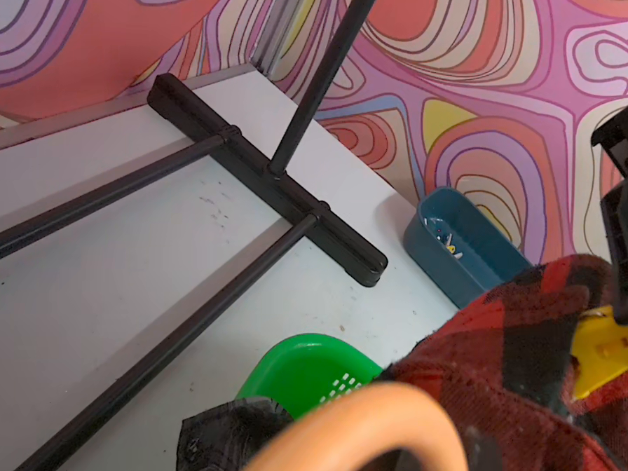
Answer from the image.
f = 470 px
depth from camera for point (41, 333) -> 46.1 cm
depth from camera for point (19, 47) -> 54.9 cm
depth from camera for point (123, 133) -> 64.4 cm
